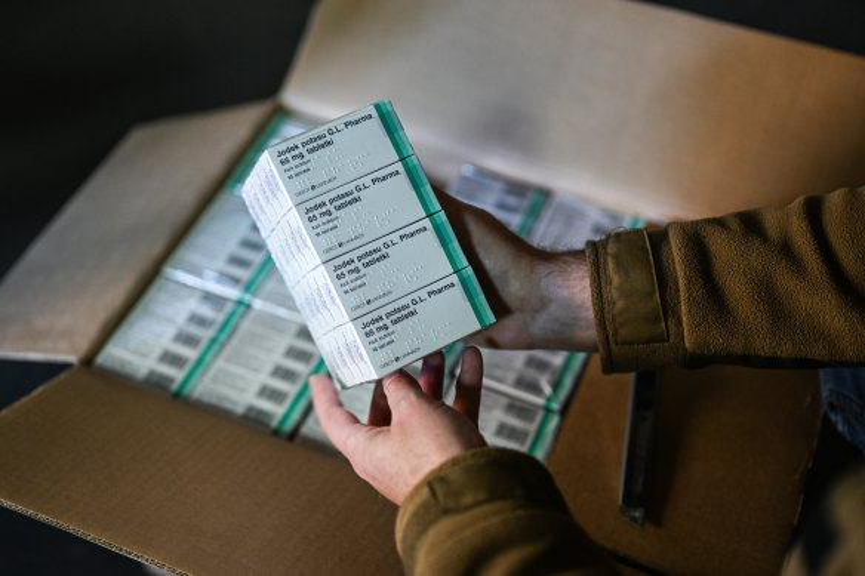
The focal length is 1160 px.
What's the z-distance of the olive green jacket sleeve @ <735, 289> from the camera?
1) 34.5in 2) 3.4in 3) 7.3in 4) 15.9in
1
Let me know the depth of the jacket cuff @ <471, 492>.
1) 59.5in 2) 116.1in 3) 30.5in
3
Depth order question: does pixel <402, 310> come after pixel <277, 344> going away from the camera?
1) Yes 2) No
2
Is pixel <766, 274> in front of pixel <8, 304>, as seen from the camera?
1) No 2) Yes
2
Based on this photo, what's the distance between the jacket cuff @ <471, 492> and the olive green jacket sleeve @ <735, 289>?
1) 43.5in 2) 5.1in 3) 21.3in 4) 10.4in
4
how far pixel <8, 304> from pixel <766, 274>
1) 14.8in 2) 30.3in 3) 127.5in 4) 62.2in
2
